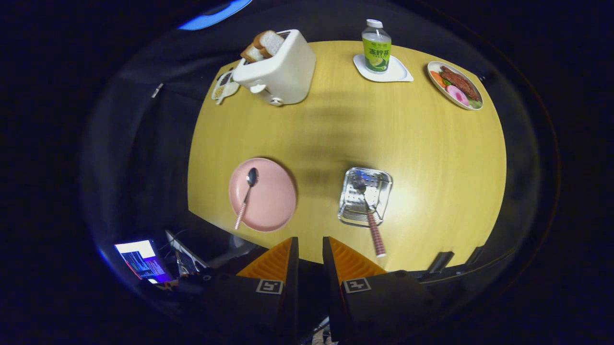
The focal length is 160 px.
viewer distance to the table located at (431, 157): 0.259 m
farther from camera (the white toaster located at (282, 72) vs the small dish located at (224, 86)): The small dish
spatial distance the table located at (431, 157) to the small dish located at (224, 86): 0.716 m
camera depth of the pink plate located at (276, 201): 0.380 m
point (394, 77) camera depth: 0.273 m
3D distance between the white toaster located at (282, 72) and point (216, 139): 0.367 m
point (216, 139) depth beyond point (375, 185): 0.165 m
